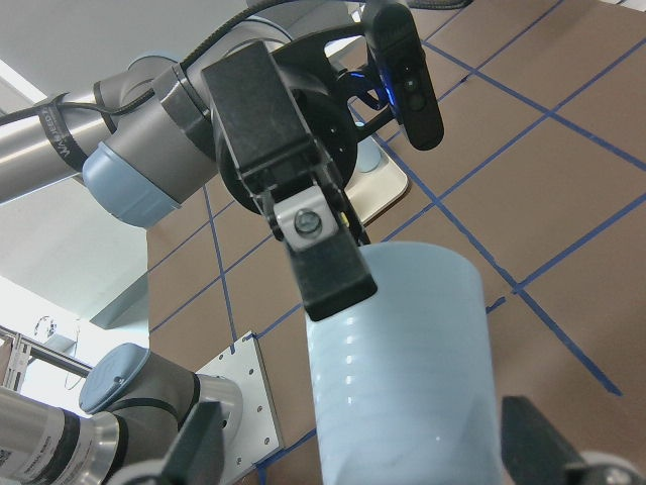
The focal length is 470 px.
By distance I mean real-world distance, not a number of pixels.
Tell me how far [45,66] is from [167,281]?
61.24 inches

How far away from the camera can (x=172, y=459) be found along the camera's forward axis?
0.11 metres

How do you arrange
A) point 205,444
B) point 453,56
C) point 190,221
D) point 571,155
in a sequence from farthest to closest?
point 190,221 > point 453,56 > point 571,155 > point 205,444

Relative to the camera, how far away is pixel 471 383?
171 mm

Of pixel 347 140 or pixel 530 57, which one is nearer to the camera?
pixel 347 140

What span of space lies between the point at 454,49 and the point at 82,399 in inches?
39.70

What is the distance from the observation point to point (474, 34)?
1.05m

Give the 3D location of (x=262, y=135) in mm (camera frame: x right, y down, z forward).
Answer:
(-21, -36, 158)

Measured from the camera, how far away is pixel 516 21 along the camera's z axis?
0.99 metres

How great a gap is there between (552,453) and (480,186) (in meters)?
0.73

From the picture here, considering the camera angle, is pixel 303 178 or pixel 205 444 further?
pixel 303 178

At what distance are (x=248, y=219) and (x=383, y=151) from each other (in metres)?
0.39

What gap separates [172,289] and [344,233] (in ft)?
3.72

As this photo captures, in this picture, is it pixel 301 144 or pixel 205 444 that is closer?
pixel 205 444

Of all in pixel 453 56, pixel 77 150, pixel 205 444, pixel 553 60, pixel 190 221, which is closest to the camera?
pixel 205 444

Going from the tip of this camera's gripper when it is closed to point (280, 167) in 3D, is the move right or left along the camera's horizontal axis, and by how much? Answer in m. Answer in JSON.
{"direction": "left", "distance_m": 0.026}

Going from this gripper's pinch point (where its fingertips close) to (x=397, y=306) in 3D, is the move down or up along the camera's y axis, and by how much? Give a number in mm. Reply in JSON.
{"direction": "up", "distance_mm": 34}

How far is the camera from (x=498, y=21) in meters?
1.03

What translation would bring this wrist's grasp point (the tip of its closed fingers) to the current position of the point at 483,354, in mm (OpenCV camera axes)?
(52, -13, 27)

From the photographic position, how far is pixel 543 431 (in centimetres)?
12.2

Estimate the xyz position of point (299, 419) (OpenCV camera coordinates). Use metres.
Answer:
(-0.041, 0.283, 0.751)

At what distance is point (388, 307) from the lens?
6.75 inches

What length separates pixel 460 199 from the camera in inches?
31.84

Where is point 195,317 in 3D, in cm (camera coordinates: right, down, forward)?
(-29.7, 17.2, 107.7)

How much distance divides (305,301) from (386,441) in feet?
0.19

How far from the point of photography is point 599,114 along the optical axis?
0.74 m

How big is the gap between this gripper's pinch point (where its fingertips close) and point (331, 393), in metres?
0.02
